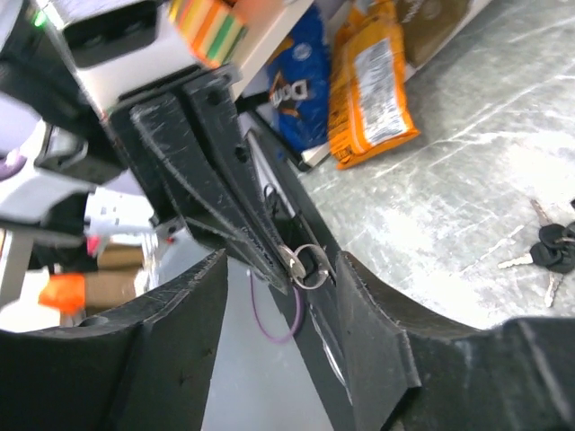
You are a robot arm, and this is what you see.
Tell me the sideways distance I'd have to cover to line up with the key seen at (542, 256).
0.269 metres to the right
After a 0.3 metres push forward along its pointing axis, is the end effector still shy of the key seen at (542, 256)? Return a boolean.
false
